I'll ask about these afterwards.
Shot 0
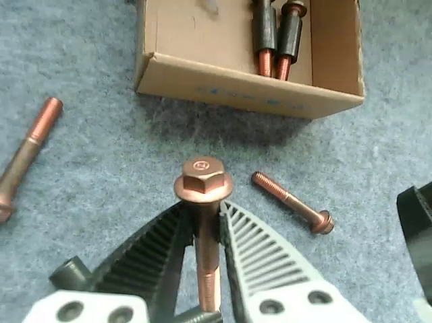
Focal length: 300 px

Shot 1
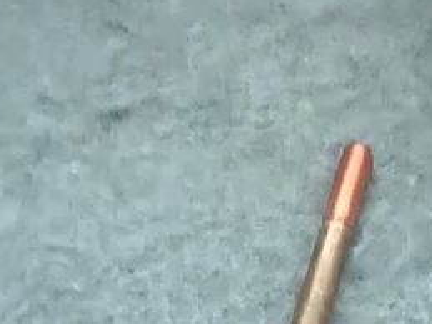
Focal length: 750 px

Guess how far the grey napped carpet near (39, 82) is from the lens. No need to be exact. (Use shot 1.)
About 0.26m from the camera.
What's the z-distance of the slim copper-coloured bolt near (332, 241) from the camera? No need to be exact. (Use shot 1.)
I'd estimate 0.21m.
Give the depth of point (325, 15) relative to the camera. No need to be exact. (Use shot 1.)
Its depth is about 0.25m.
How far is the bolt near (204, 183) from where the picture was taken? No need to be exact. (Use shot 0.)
The depth is 0.10m.
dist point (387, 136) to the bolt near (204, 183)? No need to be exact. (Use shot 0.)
Roughly 0.26m in a straight line.
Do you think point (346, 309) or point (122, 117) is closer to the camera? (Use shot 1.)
The closer one is point (346, 309).
